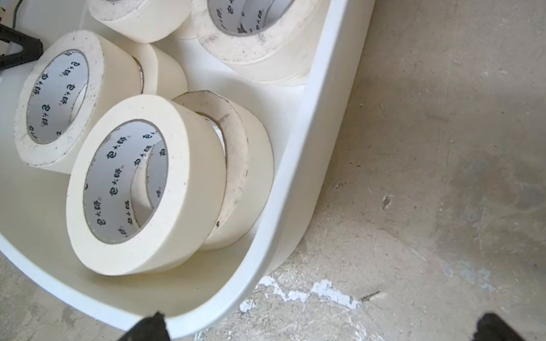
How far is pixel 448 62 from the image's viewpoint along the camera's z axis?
22.2cm

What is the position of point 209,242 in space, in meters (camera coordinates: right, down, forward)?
(-0.045, 0.048, 0.262)

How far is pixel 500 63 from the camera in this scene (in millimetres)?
205

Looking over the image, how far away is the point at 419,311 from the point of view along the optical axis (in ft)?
0.69

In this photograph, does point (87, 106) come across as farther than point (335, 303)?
Yes

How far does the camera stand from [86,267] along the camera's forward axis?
0.26 metres

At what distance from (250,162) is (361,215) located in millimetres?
86

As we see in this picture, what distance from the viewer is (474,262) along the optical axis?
0.645 ft

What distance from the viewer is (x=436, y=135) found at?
0.22m

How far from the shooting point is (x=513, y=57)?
0.20 meters

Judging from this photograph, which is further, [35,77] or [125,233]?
[35,77]

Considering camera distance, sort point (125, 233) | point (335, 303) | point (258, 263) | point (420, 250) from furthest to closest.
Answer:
point (125, 233) → point (335, 303) → point (420, 250) → point (258, 263)

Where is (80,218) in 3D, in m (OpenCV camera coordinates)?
(-0.134, 0.030, 0.266)

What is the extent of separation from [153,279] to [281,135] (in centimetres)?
13.3

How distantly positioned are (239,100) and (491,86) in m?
0.20

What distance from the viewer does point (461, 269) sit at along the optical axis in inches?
7.87

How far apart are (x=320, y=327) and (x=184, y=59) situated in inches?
10.48
